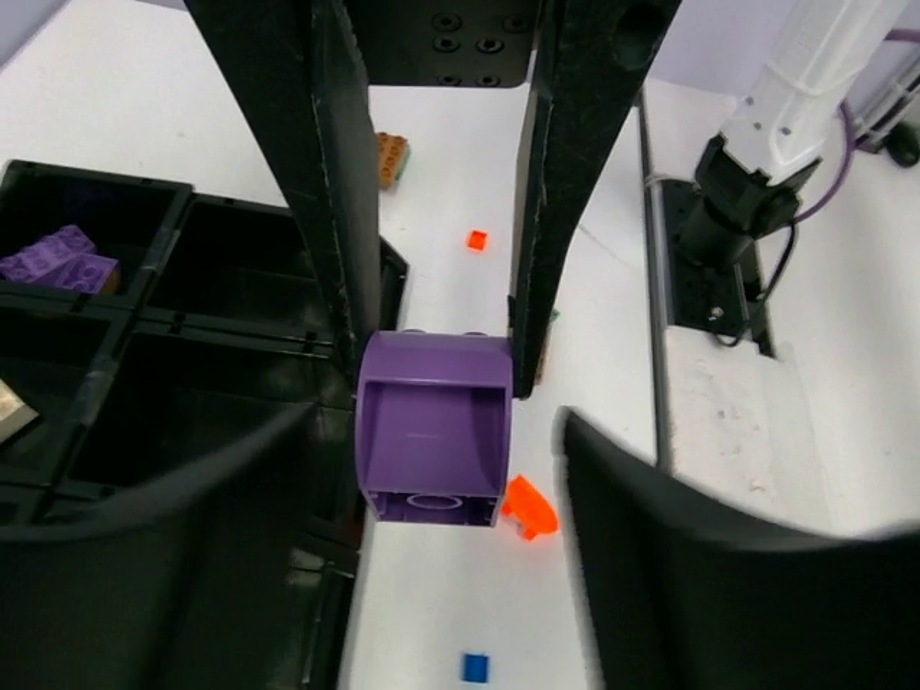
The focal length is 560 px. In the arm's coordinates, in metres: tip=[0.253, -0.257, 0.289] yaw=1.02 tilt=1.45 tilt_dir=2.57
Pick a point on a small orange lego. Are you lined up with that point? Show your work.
Small orange lego: pixel (525, 502)
Going straight down, the gripper lands at: (435, 415)
Offset right in the picture ≈ 0.088 m
Offset up in the picture ≈ 0.063 m (measured parallel to the ground, though from here the point appears below the landing spot)
Picture right, in the arm's axes = (cos(yaw), sin(yaw)) = (cos(1.02), sin(1.02)) = (0.523, 0.852)
Picture up, in the arm's axes = (-sin(yaw), cos(yaw)) = (-0.852, 0.523)
Move = offset right × picture right + offset up × picture up = 0.088 × (0.523, 0.852) + 0.063 × (-0.852, 0.523) = (-0.008, 0.108) m
New position = tip + move = (0.253, -0.257) + (-0.008, 0.108) = (0.245, -0.149) m
Length of the move = √((-0.008)² + 0.108²) = 0.108 m
Lined up (within 0.02 m)? 0.108 ≥ 0.02, so no
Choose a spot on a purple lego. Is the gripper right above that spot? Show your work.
Purple lego: pixel (433, 424)
Going straight down, the gripper lands at: (435, 415)
Offset right in the picture ≈ -0.002 m
Offset up in the picture ≈ -0.013 m
Picture right, in the arm's axes = (cos(yaw), sin(yaw)) = (cos(1.02), sin(1.02)) = (0.523, 0.852)
Picture up, in the arm's axes = (-sin(yaw), cos(yaw)) = (-0.852, 0.523)
Move = offset right × picture right + offset up × picture up = -0.002 × (0.523, 0.852) + (-0.013) × (-0.852, 0.523) = (0.010, -0.009) m
New position = tip + move = (0.253, -0.257) + (0.010, -0.009) = (0.263, -0.266) m
Length of the move = √(0.010² + (-0.009)²) = 0.013 m
Lined up (within 0.02 m)? 0.013 < 0.02, so yes
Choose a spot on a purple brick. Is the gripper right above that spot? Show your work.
Purple brick: pixel (91, 273)
Going straight down, the gripper lands at: (435, 415)
Offset right in the picture ≈ -0.265 m
Offset up in the picture ≈ 0.222 m
Picture right, in the arm's axes = (cos(yaw), sin(yaw)) = (cos(1.02), sin(1.02)) = (0.523, 0.852)
Picture up, in the arm's axes = (-sin(yaw), cos(yaw)) = (-0.852, 0.523)
Move = offset right × picture right + offset up × picture up = -0.265 × (0.523, 0.852) + 0.222 × (-0.852, 0.523) = (-0.328, -0.110) m
New position = tip + move = (0.253, -0.257) + (-0.328, -0.110) = (-0.075, -0.367) m
Length of the move = √((-0.328)² + (-0.110)²) = 0.346 m
Lined up (within 0.02 m)? 0.346 ≥ 0.02, so no
